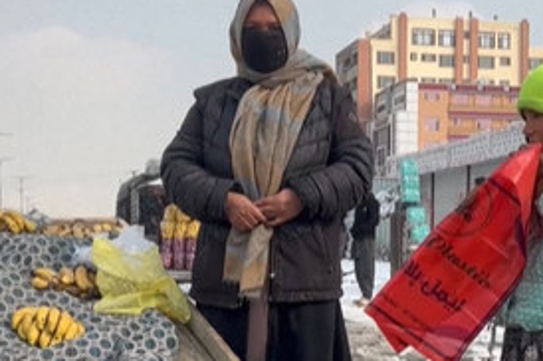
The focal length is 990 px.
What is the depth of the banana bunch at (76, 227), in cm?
458.6
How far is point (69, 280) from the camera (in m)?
4.012
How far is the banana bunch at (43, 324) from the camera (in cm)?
353.1
